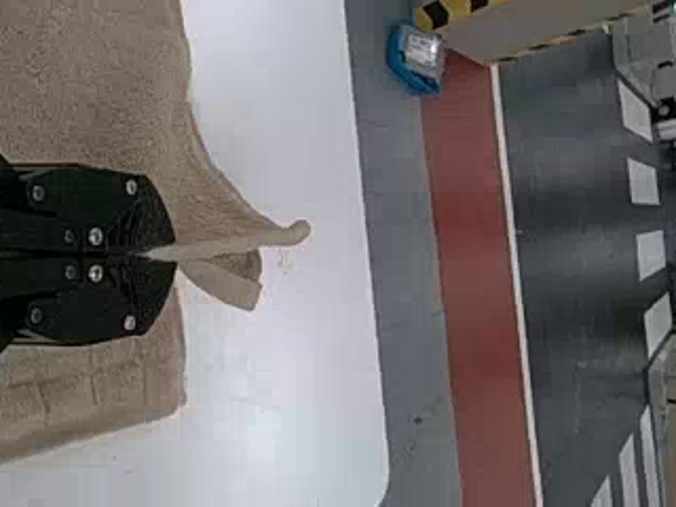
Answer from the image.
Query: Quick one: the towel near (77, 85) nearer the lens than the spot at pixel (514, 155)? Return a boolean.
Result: True
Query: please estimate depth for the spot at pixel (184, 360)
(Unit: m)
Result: Maybe 0.316 m.
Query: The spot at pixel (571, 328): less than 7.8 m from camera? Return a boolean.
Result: True
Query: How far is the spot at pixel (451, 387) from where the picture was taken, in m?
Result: Around 2.252 m.
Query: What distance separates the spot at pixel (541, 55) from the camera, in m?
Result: Close to 3.623 m.
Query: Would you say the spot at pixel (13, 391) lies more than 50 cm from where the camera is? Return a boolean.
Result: False
